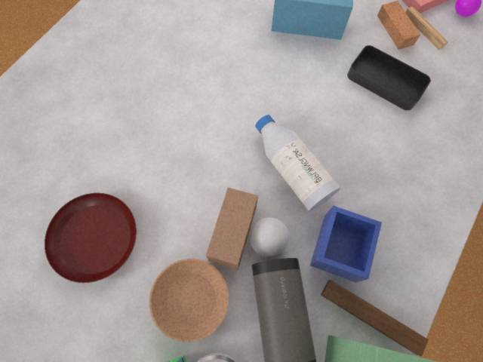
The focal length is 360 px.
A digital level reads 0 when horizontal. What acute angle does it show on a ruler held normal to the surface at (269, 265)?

71 deg

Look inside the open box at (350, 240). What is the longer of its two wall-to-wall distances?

67 millimetres

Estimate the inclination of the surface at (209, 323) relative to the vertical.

40 deg

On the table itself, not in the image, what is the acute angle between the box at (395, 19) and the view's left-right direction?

71 deg

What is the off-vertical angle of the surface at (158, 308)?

38 deg

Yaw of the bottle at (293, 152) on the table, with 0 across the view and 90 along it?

56 deg

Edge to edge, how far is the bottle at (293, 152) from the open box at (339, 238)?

17 millimetres

